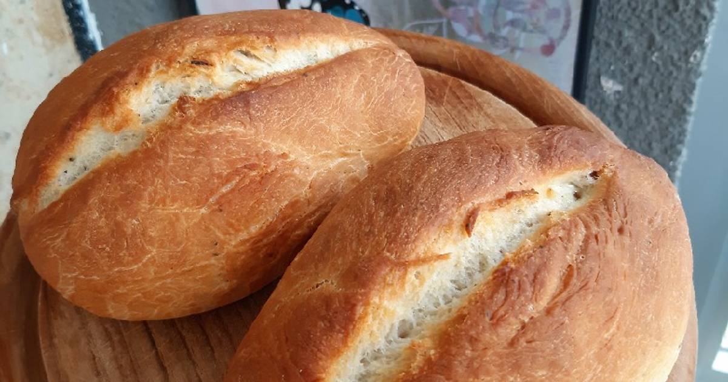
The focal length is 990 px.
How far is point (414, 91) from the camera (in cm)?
48.1
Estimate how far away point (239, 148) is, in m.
0.430
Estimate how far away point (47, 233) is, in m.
0.431
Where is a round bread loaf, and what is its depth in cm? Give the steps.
Position in the image: (204, 156)
Edges: (24, 247), (405, 54)
Apparent size = √((405 - 24)² + (247 - 54)²) = 427 px
Real size ≈ 19.0 cm
Distance from the camera = focal length × real size / apparent size = 990 × 19.0 / 427 = 44.1 cm
